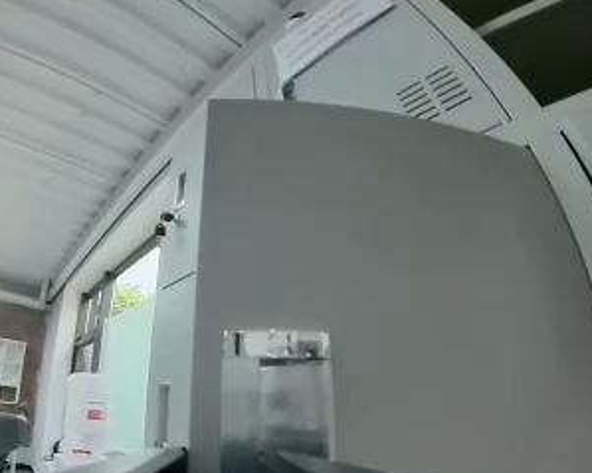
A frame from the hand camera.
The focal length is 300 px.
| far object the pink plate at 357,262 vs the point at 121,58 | Not found |
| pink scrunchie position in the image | Not found |
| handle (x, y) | 274,396 |
